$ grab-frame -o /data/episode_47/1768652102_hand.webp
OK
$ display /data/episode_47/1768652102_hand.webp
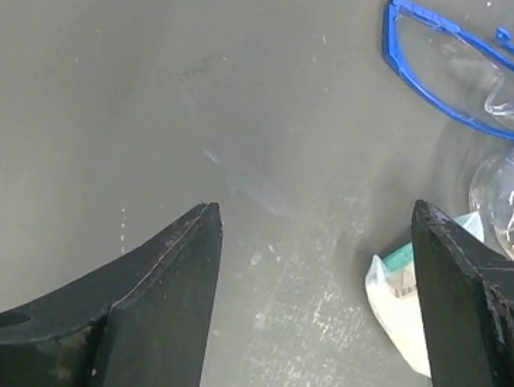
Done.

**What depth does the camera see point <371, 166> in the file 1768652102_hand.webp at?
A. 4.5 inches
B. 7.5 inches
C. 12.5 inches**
C

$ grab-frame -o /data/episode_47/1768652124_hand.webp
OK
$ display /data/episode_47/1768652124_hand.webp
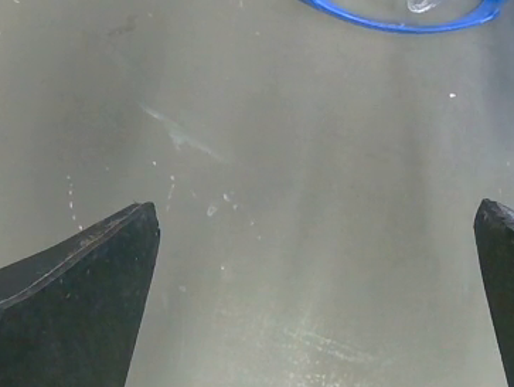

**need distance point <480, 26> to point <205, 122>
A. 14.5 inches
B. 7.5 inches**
B

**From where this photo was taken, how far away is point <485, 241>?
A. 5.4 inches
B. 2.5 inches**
A

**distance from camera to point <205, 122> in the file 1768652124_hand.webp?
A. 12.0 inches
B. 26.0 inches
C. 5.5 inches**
A

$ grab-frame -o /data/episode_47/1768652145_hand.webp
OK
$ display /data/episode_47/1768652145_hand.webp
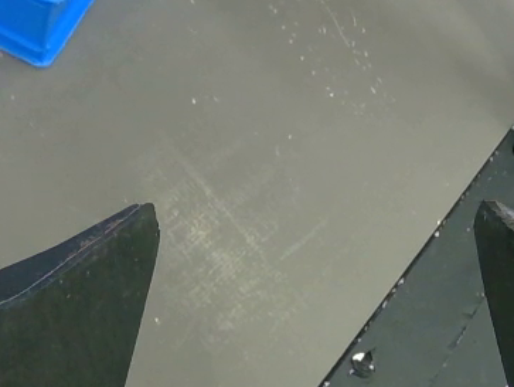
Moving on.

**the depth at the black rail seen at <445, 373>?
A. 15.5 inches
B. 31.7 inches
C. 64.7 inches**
A

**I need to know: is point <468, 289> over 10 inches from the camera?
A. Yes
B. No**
A

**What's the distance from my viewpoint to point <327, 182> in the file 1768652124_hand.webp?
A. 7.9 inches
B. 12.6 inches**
B

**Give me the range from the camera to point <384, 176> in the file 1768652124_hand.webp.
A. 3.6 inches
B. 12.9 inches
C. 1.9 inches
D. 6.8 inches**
B

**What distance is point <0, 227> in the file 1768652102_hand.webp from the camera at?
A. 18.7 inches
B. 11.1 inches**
B

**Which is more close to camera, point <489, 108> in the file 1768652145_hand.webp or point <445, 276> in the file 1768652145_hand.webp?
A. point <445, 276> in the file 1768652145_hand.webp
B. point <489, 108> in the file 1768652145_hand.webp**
A

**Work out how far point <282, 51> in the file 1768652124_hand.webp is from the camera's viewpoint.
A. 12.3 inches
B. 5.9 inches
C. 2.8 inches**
A

